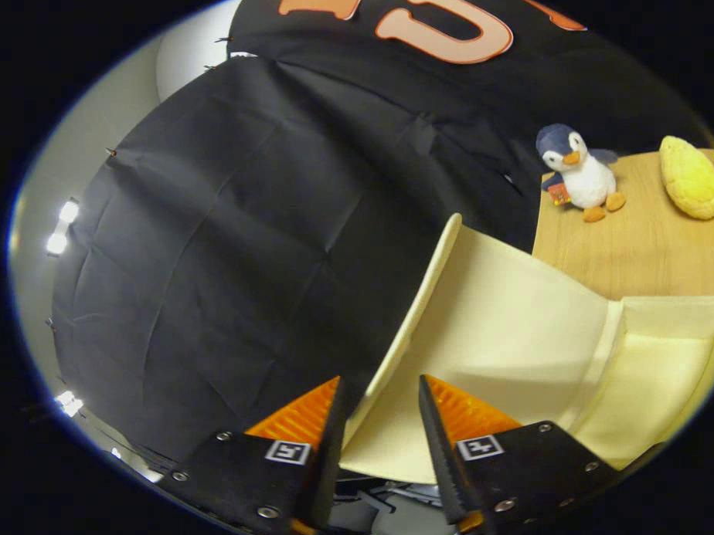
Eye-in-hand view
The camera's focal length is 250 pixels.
Please tell me the depth of the surface at (x=324, y=365) as seen from the camera.
A. 0.659 m
B. 0.371 m
A. 0.659 m
Q: distance between the surface at (x=404, y=234) and the surface at (x=580, y=214)?
A. 1.697 m
B. 0.922 m
C. 3.121 m
D. 0.501 m
D. 0.501 m
Determine whether the surface at (x=490, y=122) is positioned at a distance of less than 0.3 m from the camera.
A. Yes
B. No
B. No
How far is the surface at (x=490, y=122) from the surface at (x=324, y=365)?
A. 0.494 m
B. 0.987 m
B. 0.987 m
ok so the surface at (x=404, y=234) and the surface at (x=580, y=214), which one is further away from the camera in this shot
A. the surface at (x=580, y=214)
B. the surface at (x=404, y=234)
B. the surface at (x=404, y=234)
distance from camera to the surface at (x=513, y=103)?
A. 0.798 m
B. 0.452 m
B. 0.452 m
